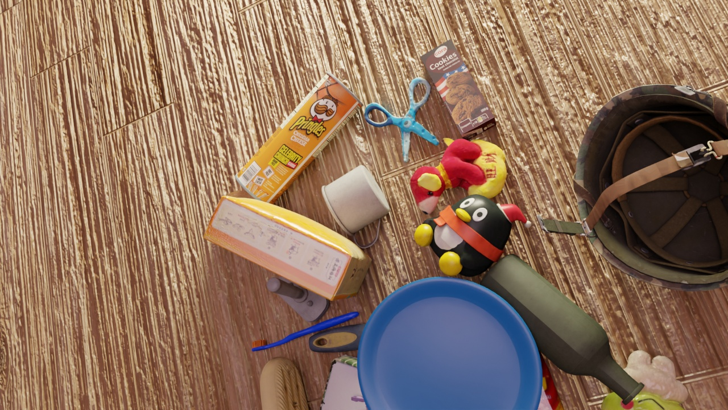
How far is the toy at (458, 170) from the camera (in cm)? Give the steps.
Edge pixels: (411, 177), (506, 177)
True span across the line of sight: about 13.3 cm
Apparent span = 506 - 411 = 95 px
Focal length: about 520 px
Depth = focal length * true span / apparent span = 520 * 13.3 / 95 = 72.8 cm
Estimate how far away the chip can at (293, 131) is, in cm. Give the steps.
Edge pixels: (346, 86), (248, 194)
True span across the line of sight: about 22.6 cm
Apparent span = sqrt((346 - 248)^2 + (194 - 86)^2) = 146 px
Depth = focal length * true span / apparent span = 520 * 22.6 / 146 = 80.5 cm
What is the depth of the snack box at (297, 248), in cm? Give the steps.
Edge pixels: (216, 208), (363, 281)
True span across the line of sight: about 22.9 cm
Apparent span = sqrt((363 - 216)^2 + (281 - 208)^2) = 164 px
Depth = focal length * true span / apparent span = 520 * 22.9 / 164 = 72.6 cm
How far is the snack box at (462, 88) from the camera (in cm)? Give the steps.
Edge pixels: (436, 46), (482, 130)
True span across the line of sight: about 13.9 cm
Apparent span = sqrt((482 - 436)^2 + (130 - 46)^2) = 96 px
Depth = focal length * true span / apparent span = 520 * 13.9 / 96 = 75.3 cm
